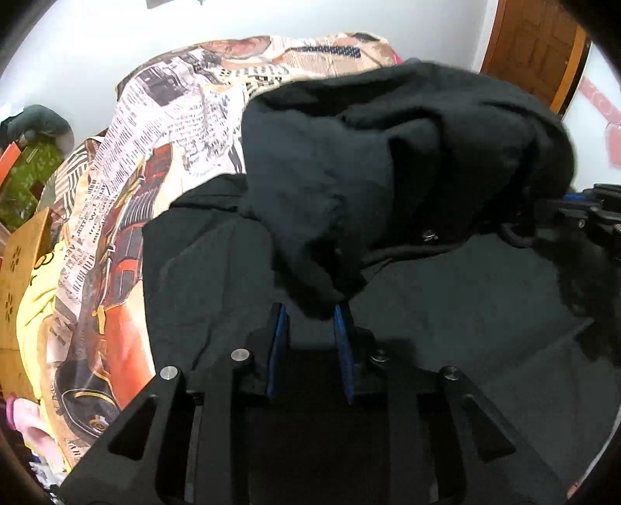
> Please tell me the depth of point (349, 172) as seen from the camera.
9.6 cm
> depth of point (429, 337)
11.7 cm
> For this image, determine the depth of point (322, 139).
9.9 cm
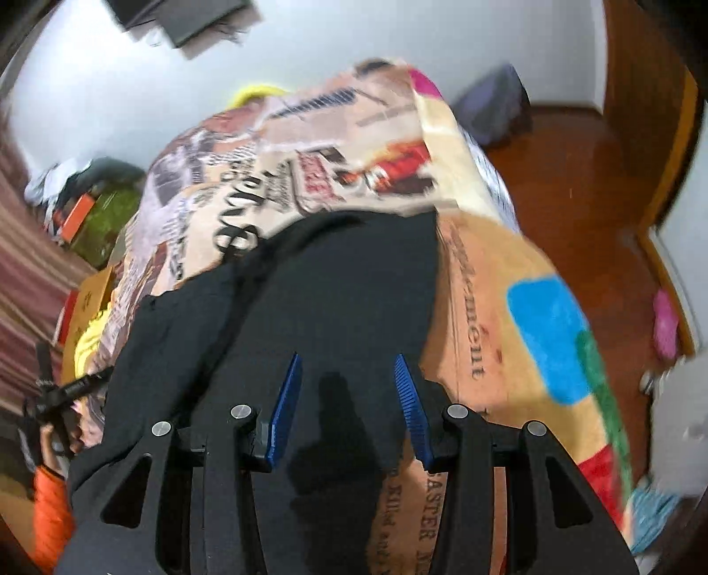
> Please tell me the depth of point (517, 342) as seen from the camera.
16.4 cm
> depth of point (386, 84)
46.4 cm
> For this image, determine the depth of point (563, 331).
16.3 cm
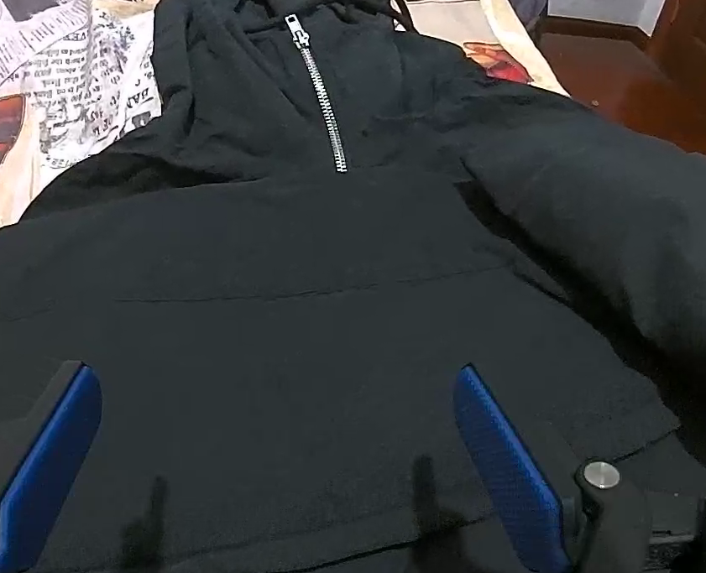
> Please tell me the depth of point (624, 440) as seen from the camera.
17.7 cm
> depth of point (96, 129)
34.2 cm
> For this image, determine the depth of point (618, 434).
17.9 cm
